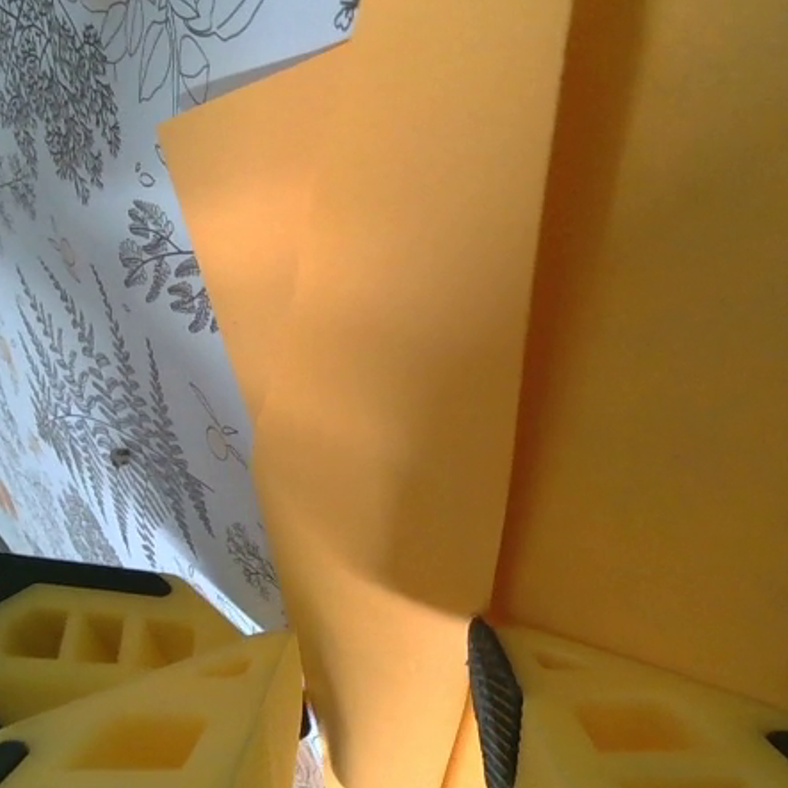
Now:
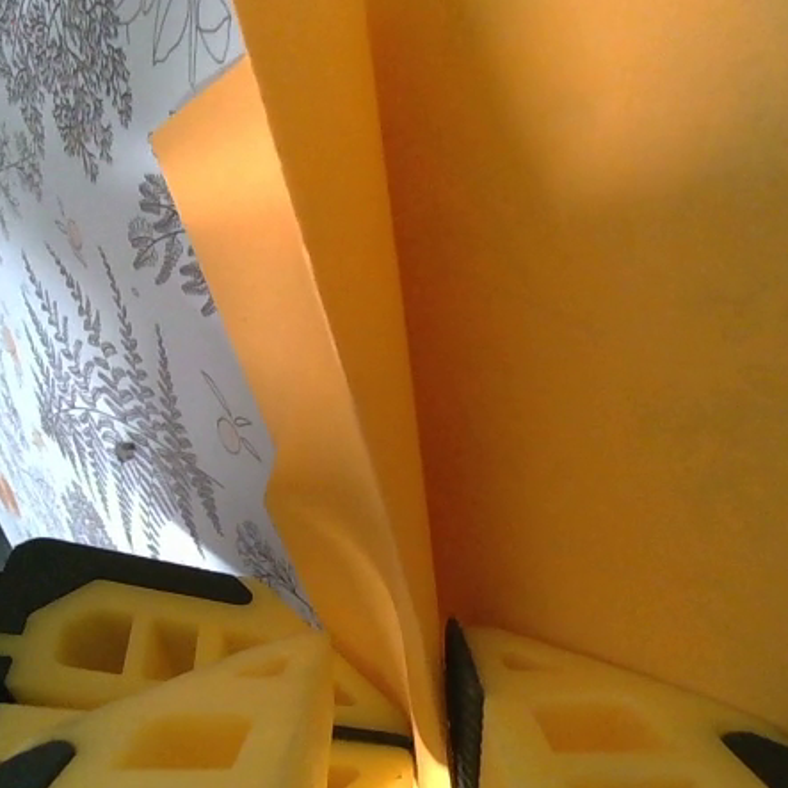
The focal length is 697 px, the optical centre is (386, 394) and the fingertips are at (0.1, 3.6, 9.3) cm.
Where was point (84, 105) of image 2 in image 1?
[75, 134]
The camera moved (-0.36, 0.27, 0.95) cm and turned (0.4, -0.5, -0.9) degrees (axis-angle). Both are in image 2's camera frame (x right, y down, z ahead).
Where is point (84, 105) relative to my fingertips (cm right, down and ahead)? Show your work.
In image 1: (75, 134)
Lens distortion: small
With the camera's turn undone = (75, 134) rotated by (-0.4, 0.5, 0.9) degrees = (87, 136)
Disparity in y = 136 - 105 = 31 px
Pixels from centre = 136 - 394 = -258 px
Depth = (focal length · move down - pixels from centre · move ahead) / disparity = (697 · 0.27 - (-258) · 0.95) / 31 = (188.19 - (-245.1)) / 31 = 433.29 / 31 = 14.0 cm
Right of the camera = (x - centre x) · depth / focal length = (84 - 386) · 14.0 / 697 = -6.1 cm
Down from the camera = (y - centre y) · depth / focal length = (105 - 394) · 14.0 / 697 = -5.8 cm
From the fingertips = (right, down, depth) - fingertips = (-6.1, -5.8, 14.0) - (0.1, 3.6, 9.3) = (-6.2, -9.4, 4.7) cm
Between the fingers? no
